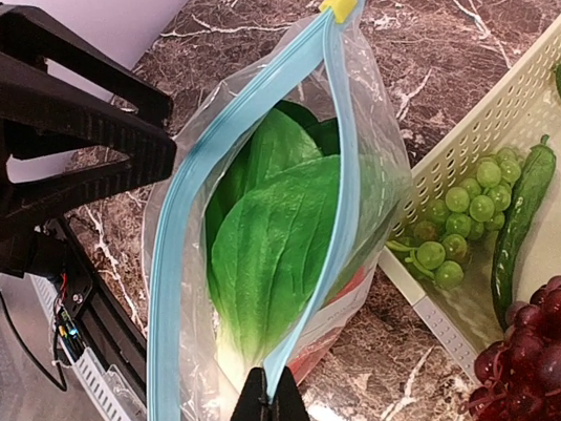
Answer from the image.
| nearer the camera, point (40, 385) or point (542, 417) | point (542, 417) |
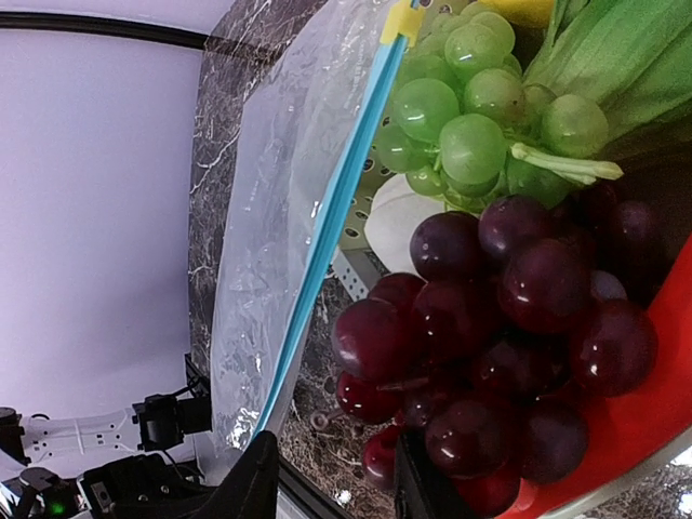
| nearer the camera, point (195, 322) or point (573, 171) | point (573, 171) |
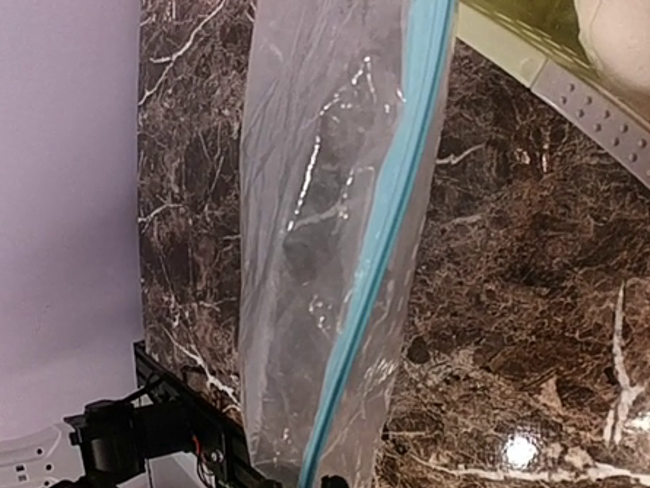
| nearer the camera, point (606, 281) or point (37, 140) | point (606, 281) |
